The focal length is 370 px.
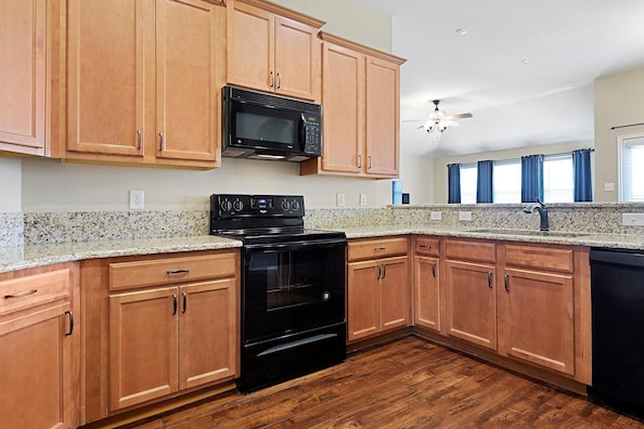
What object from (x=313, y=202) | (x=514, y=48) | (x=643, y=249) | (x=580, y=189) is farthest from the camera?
(x=580, y=189)

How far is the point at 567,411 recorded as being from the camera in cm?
203

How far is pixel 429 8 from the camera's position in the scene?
342 cm

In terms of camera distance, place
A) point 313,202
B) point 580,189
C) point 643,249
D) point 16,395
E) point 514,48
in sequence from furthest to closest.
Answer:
point 580,189 > point 514,48 > point 313,202 > point 643,249 > point 16,395

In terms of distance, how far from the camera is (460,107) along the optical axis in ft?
24.4

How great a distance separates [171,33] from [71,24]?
0.52 meters

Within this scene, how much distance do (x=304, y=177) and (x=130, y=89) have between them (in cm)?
144

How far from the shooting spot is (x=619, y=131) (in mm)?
5276

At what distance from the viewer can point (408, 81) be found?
570cm

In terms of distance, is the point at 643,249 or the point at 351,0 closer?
the point at 643,249

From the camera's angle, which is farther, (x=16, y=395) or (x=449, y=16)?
(x=449, y=16)

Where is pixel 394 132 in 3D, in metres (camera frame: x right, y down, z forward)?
(0.66, -0.75, 3.40)

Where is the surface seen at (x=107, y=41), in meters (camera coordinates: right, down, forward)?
(-1.19, -0.96, 2.08)

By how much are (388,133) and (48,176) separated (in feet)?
8.32

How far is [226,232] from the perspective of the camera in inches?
104

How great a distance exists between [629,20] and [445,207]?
2.69m

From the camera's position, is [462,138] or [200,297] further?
[462,138]

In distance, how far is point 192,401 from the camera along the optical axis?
2130 millimetres

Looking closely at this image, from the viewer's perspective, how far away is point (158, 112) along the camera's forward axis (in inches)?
88.1

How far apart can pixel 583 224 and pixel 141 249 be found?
2.89 metres

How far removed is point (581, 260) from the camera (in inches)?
84.1

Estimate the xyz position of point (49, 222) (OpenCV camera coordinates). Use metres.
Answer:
(-1.56, 0.05, 2.17)

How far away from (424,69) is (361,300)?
3719 mm
